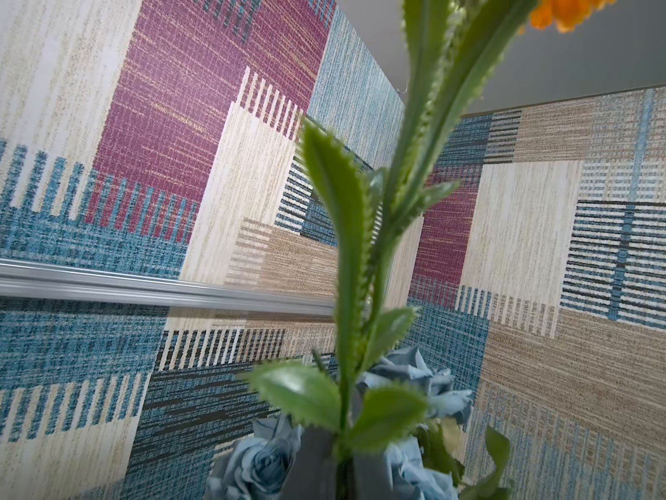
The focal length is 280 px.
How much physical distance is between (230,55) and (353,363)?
1.609 feet

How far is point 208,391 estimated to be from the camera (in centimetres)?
51.0

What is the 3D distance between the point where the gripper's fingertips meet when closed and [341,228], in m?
0.062

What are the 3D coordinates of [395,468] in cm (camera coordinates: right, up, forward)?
(3.6, -11.9, 16.6)

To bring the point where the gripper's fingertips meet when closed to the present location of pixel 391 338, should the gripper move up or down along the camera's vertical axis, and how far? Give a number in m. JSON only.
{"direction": "up", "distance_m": 0.025}

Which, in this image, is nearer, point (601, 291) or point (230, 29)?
point (230, 29)

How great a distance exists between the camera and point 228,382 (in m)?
0.538

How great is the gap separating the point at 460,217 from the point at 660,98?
411mm

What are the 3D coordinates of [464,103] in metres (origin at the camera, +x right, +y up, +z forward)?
(0.030, 0.031, 0.062)

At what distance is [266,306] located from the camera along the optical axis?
1.644 feet

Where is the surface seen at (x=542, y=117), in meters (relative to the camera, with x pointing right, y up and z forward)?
(0.499, 0.294, 0.645)

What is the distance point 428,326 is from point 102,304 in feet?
2.247

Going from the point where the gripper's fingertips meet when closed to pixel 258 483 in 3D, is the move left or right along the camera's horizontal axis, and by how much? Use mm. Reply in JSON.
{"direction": "left", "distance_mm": 40}

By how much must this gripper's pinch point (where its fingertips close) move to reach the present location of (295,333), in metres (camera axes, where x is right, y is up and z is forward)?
(-0.086, -0.129, 0.548)

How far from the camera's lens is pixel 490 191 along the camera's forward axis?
699mm

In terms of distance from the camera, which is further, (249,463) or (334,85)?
(334,85)

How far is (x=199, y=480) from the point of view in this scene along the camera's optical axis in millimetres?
522

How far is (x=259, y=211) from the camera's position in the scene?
0.513 meters

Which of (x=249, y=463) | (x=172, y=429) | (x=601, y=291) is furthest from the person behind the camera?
(x=601, y=291)

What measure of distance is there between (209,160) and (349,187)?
1.425 feet

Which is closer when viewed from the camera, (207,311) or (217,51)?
(217,51)

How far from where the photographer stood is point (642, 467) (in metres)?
0.477

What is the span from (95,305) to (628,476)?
87.8cm

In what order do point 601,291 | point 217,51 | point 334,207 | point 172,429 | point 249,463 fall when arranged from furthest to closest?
point 601,291 → point 172,429 → point 217,51 → point 249,463 → point 334,207

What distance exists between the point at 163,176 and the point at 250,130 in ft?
0.508

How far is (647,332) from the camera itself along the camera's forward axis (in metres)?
0.493

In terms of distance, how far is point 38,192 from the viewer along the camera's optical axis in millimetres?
309
